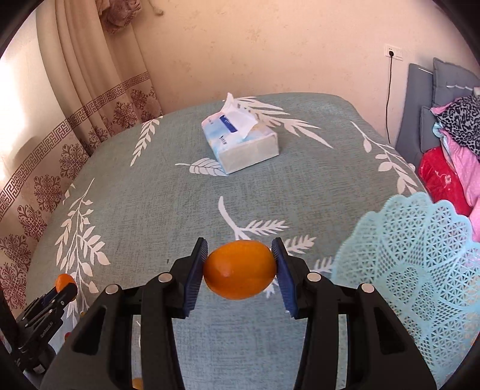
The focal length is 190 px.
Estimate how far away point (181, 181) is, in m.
0.282
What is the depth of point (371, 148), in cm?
25.1
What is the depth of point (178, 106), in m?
0.971
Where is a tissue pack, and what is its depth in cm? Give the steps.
Position in the image: (240, 142)
Opposite edges: (218, 161), (256, 120)
Apparent size = sqrt((256 - 218)^2 + (161 - 120)^2) = 56 px
Real size ≈ 7.7 cm
Distance = focal length * real size / apparent size = 190 * 7.7 / 56 = 26.1 cm
